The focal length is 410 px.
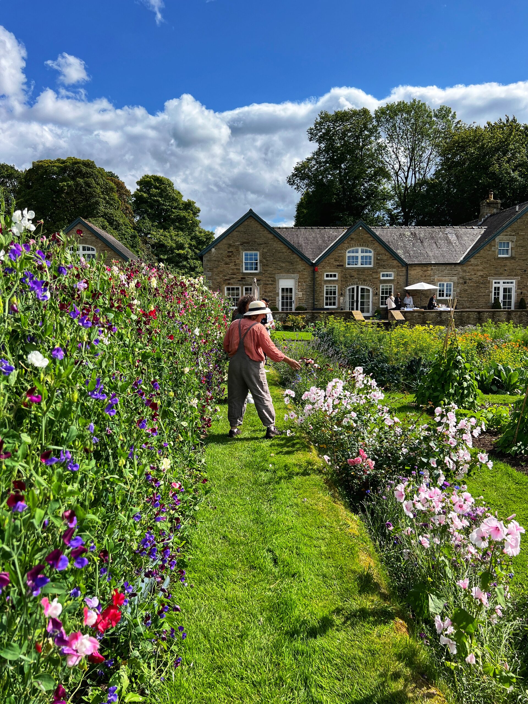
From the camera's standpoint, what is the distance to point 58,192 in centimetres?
3631

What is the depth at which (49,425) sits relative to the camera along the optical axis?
1548 mm

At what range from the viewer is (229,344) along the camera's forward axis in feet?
18.7

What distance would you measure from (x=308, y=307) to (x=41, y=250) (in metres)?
26.0

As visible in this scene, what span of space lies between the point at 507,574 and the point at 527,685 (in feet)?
2.00

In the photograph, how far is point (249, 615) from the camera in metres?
2.66

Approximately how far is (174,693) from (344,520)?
2.10m

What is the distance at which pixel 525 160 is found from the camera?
3769cm

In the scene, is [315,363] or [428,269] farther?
[428,269]

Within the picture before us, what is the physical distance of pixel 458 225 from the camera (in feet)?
111

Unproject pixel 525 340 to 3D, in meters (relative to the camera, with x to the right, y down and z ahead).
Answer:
(8.03, -0.36, 12.66)

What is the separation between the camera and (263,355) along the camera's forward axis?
573 cm

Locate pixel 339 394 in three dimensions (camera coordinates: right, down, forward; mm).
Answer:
(933, 523, 5070)

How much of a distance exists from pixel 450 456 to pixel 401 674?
229 cm

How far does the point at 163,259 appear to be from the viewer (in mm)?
31062

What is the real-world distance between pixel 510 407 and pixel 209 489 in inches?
187

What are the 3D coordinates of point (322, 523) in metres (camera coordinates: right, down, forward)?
(0.54, 1.55, 3.74)

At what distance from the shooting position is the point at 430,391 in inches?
286

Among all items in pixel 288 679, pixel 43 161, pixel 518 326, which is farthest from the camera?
pixel 43 161

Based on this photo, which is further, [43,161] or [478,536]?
[43,161]

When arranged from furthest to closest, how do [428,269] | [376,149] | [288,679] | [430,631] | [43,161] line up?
[376,149]
[43,161]
[428,269]
[430,631]
[288,679]

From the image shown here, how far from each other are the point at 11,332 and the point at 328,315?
19.4 meters

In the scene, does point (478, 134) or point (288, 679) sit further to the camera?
point (478, 134)
